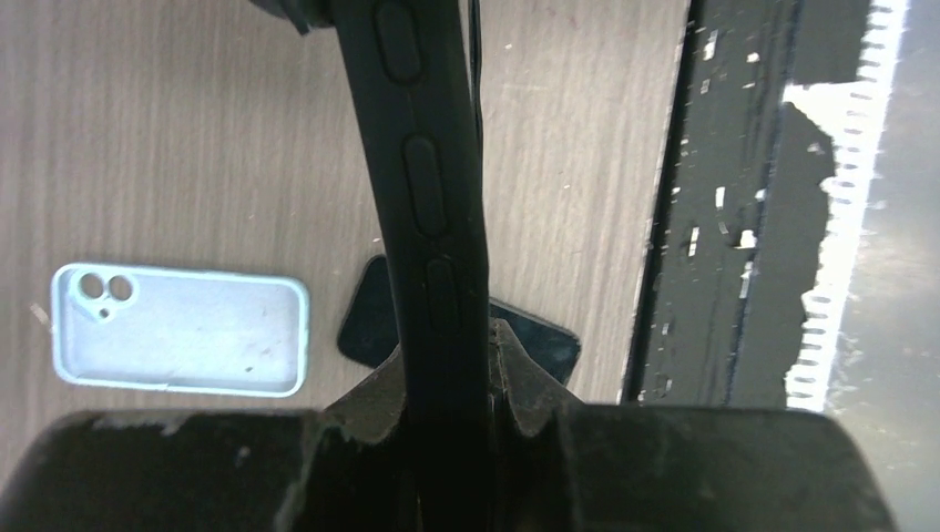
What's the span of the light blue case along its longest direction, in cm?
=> Around 15.7 cm
